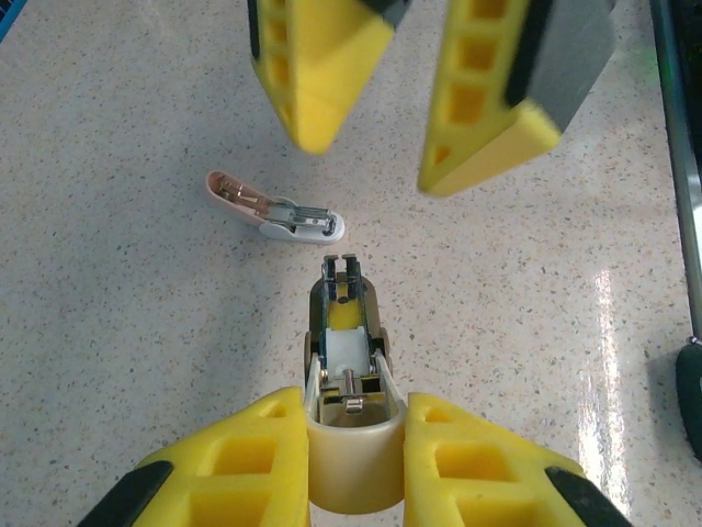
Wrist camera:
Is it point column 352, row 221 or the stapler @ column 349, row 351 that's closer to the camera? stapler @ column 349, row 351
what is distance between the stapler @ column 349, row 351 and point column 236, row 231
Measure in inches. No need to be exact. 10
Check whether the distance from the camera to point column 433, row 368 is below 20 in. yep
